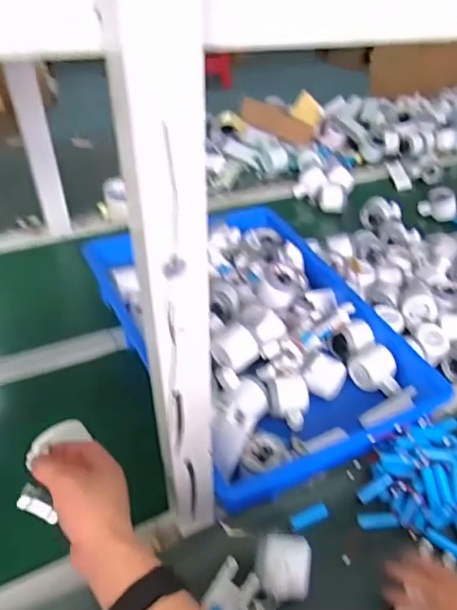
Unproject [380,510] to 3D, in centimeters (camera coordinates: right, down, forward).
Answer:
(19.9, 27.0, 61.6)

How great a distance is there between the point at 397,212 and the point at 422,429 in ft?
2.082

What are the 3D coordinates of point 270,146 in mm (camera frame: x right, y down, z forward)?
(122, -412, 1404)

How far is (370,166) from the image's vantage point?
1.467 metres

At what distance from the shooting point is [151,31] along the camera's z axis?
0.261m

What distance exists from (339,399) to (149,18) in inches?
23.56

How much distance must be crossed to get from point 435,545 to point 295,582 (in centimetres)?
20.3

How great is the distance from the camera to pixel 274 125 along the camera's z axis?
1532mm

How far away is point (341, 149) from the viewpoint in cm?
152.9

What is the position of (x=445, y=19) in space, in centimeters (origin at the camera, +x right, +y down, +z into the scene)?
(16.4, -21.1, 38.7)

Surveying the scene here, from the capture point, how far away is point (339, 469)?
65.3cm

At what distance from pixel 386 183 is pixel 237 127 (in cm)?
44.3

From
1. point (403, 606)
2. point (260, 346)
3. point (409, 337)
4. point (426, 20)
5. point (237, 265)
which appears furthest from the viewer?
point (237, 265)

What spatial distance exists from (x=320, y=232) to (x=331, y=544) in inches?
34.38

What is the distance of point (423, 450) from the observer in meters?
0.612

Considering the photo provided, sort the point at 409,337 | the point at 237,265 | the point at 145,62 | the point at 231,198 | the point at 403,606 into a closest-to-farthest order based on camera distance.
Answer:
the point at 145,62 → the point at 403,606 → the point at 409,337 → the point at 237,265 → the point at 231,198

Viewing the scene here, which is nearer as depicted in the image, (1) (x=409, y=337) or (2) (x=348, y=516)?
(2) (x=348, y=516)

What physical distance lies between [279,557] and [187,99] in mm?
430

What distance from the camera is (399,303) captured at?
0.875m

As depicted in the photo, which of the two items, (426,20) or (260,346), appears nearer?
(426,20)

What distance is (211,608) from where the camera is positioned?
502 mm

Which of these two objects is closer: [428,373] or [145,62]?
[145,62]

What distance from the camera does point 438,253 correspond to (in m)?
0.984
